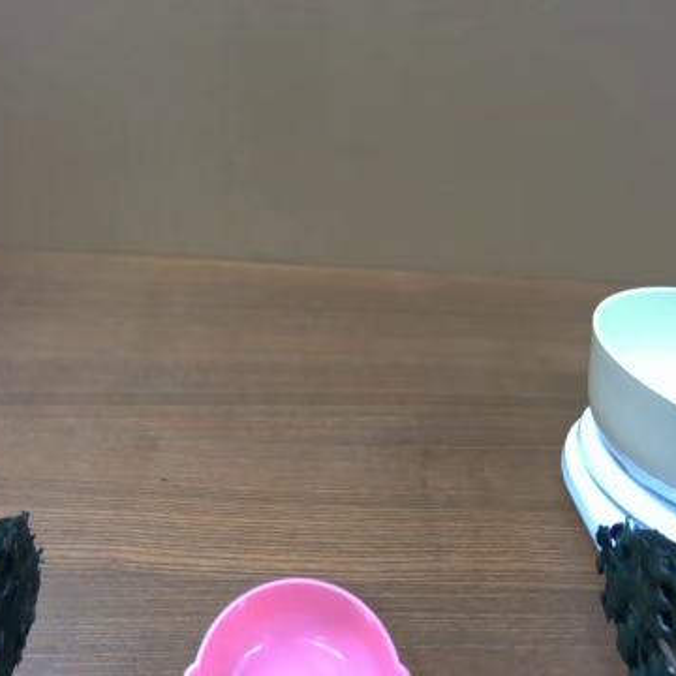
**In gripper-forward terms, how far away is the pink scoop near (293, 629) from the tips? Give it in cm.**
9 cm.

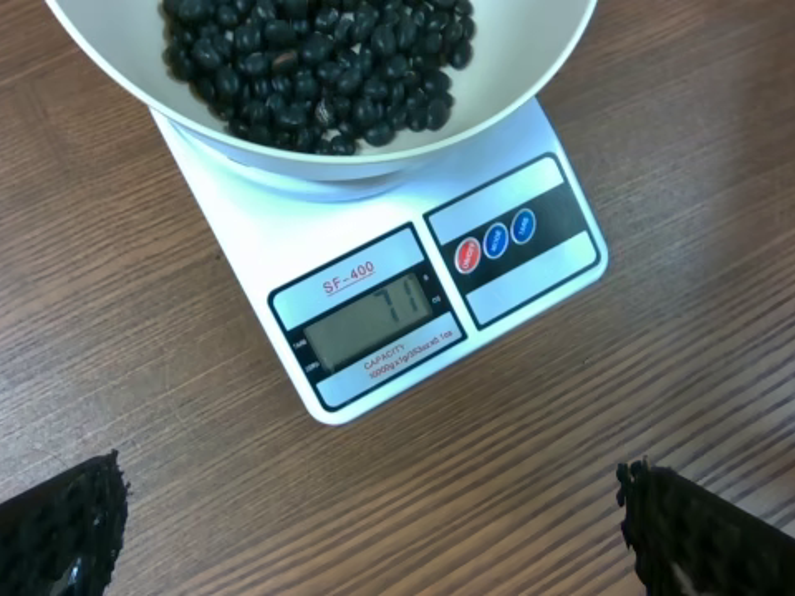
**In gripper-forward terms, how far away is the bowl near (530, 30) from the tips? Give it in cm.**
13 cm.

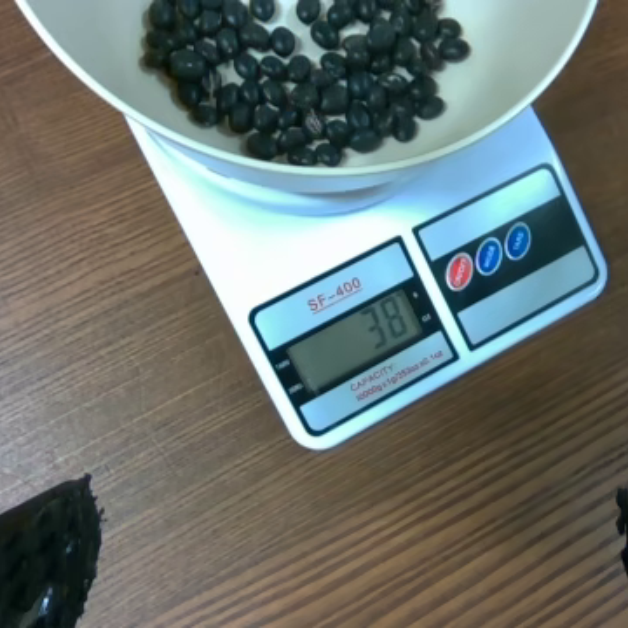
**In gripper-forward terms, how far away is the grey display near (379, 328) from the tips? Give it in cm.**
13 cm.

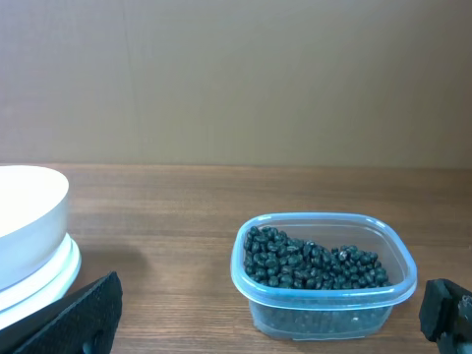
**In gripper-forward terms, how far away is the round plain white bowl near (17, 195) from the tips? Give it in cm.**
24 cm.

